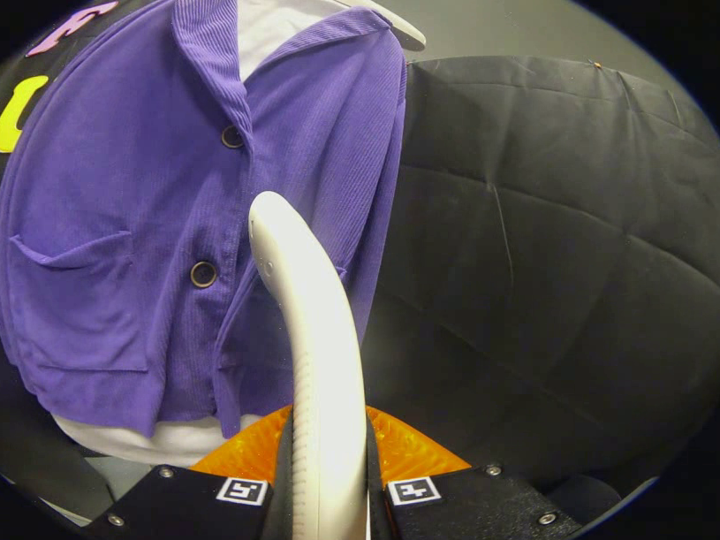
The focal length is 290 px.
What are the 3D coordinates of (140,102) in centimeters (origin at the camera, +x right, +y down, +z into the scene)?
(-16.3, -15.6, 13.6)

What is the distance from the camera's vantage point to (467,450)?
49.3 cm

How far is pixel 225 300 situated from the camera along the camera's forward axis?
218mm

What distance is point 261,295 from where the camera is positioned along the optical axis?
0.234 meters

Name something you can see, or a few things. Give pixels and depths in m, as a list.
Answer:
- garment steamer [321,380]: 0.107 m
- purple shirt [126,247]: 0.173 m

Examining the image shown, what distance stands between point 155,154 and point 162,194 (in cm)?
3.9

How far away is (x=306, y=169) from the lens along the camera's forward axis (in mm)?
229

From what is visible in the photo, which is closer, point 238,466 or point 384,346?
point 238,466

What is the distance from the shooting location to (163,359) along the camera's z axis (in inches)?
7.74

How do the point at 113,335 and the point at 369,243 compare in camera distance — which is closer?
the point at 113,335

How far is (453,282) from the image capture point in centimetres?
62.4

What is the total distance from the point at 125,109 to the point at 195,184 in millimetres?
104

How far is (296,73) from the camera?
0.194m

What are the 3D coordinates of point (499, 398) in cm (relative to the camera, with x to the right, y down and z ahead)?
(29.1, 28.8, 48.3)

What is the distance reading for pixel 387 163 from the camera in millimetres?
288

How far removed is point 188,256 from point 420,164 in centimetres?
71.7

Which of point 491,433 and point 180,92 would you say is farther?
point 491,433

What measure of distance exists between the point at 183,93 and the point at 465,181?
636 millimetres
